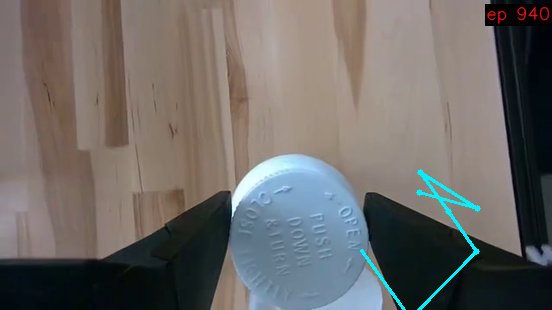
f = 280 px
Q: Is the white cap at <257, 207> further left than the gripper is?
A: yes
